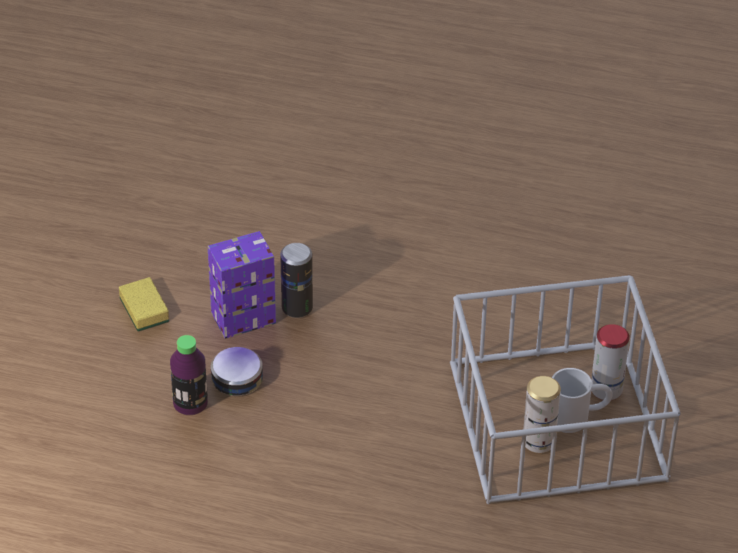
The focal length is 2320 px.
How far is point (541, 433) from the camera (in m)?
3.548
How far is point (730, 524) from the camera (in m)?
3.628
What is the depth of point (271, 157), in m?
4.219
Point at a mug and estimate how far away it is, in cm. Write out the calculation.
Pixel: (577, 396)
Opposite edges: (580, 370), (585, 421)
Span in pixels = √((585 - 580)² + (421 - 370)²) = 51 px
True span ≈ 8.4 cm
Depth = focal length · true span / span in pixels = 2320 · 8.4 / 51 = 382.1 cm
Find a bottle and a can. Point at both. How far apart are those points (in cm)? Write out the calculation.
Bottle: pixel (188, 377), depth ≈ 371.3 cm
Can: pixel (296, 280), depth ≈ 386.5 cm
Gap across the image ≈ 22.9 cm
Depth gap = 386.5 - 371.3 = 15.2 cm
Straight-line distance = √(gap across the image² + depth gap²) = √(22.9² + 15.2²) = 27.5 cm
